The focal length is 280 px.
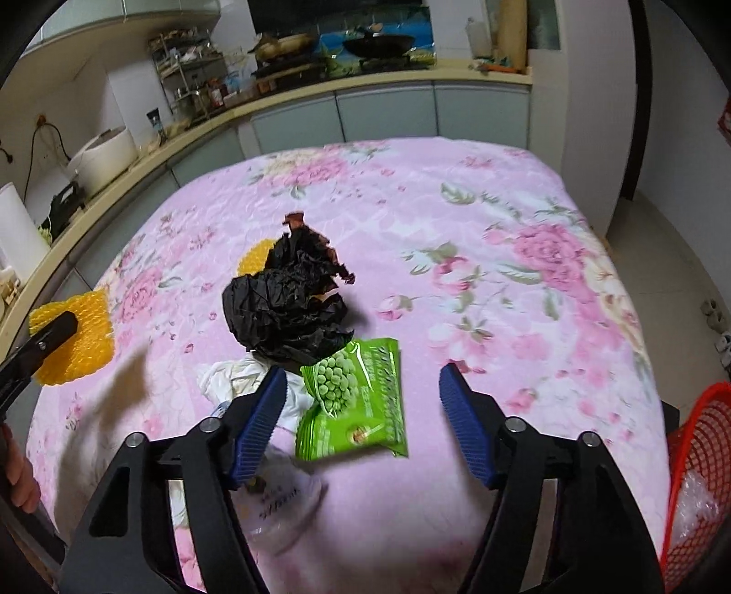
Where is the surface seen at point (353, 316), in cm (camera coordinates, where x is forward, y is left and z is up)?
(17.8, 0.6, -1.0)

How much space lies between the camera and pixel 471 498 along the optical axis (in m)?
0.095

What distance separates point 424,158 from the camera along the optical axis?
1.053 feet

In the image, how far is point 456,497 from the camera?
0.097m

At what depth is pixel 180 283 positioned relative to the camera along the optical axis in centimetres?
24.3

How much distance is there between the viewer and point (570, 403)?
10.9 cm

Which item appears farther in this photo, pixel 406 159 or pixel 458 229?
pixel 406 159

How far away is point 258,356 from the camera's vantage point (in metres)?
0.148

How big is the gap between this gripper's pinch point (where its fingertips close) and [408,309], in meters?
0.060

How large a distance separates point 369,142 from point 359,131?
0.682m

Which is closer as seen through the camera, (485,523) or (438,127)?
(485,523)

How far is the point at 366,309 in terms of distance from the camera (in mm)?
180

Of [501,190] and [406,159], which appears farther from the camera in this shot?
[406,159]

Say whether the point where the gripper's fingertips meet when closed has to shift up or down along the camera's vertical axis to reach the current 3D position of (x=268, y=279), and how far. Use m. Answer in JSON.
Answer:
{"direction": "up", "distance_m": 0.047}

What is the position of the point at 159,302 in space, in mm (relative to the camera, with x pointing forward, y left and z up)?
(231, 207, -2)

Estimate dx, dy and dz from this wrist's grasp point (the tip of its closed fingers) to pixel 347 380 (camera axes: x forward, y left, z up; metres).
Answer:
(-0.005, 0.008, 0.000)

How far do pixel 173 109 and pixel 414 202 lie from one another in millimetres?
1451

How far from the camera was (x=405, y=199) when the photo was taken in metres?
0.256

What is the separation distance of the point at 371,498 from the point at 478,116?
1.142 metres

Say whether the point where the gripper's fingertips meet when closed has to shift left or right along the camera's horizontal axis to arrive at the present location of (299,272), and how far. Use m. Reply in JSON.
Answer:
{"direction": "left", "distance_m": 0.033}

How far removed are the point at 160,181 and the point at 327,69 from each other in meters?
1.115

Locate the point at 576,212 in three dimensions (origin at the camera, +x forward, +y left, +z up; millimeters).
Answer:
(217, -219, 90)

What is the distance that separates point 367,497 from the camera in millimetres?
106

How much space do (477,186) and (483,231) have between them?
0.087 metres

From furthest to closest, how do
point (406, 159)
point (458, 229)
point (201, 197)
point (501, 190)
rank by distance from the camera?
point (201, 197), point (406, 159), point (501, 190), point (458, 229)

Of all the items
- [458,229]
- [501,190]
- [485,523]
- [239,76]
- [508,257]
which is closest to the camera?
[485,523]

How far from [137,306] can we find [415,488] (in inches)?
12.18
